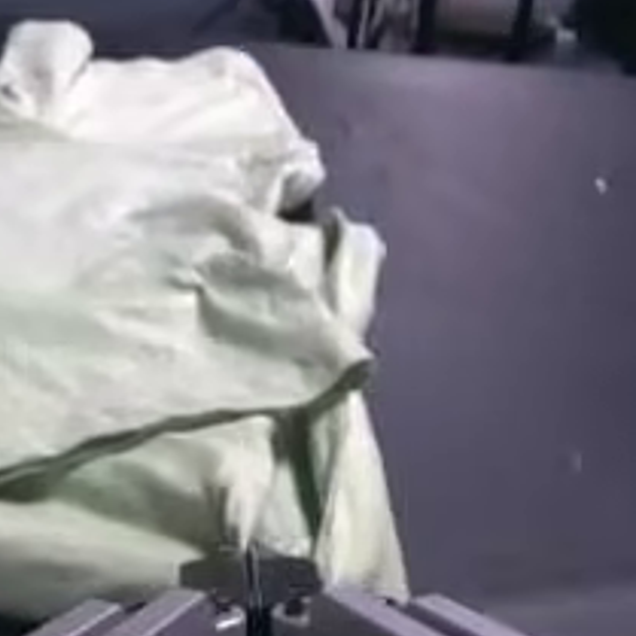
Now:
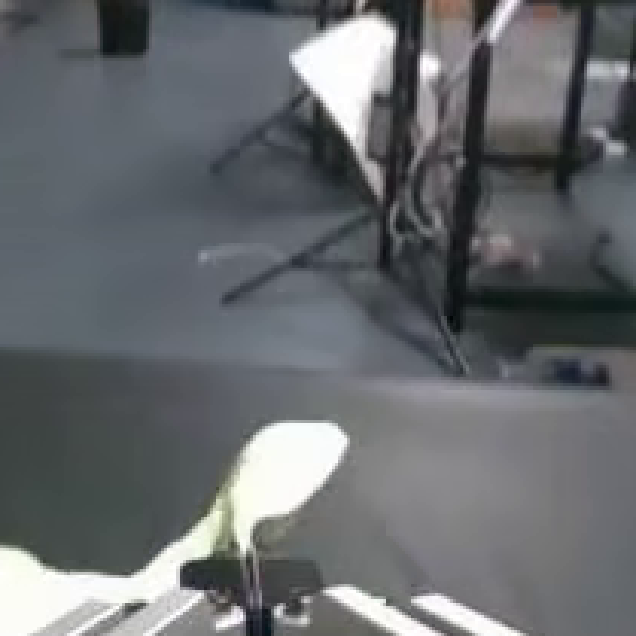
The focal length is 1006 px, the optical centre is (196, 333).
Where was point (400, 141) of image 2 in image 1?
[363, 3]
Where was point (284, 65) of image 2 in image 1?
out of view
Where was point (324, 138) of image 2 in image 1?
[293, 8]
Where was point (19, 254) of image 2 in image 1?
hidden
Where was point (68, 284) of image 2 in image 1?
hidden
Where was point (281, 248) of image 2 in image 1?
hidden
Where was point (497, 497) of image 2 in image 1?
[384, 89]
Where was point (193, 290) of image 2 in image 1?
hidden
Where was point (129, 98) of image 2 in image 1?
out of view
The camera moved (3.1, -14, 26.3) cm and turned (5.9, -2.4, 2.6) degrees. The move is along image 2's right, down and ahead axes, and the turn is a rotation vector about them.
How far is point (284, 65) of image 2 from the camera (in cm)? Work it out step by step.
Match in image 1: out of view, so can't triangulate
Depth by eye ≈ 467.1 cm
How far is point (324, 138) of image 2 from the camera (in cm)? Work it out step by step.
Match in image 1: (293, 8)
Lens distortion: small
With the camera's turn undone = (293, 8) rotated by (-5.9, 2.4, -2.6) degrees = (320, 113)
Parallax in y = 113 − 138 = -25 px
Pixels from centre = 113 − 333 = -220 px
Depth = (focal length × move down − pixels from centre × move ahead) / parallax = (1006 × (-14) − (-220) × 26.3) / (-25) = (-14084 − (-5786)) / (-25) = -8298 / (-25) = 331.9 cm
